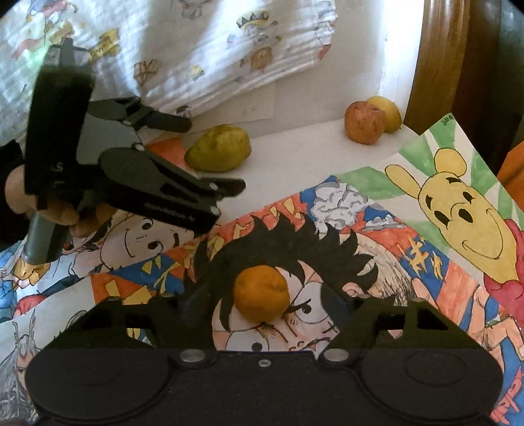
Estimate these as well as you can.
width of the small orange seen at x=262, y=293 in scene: 4cm.
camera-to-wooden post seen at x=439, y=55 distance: 22cm.
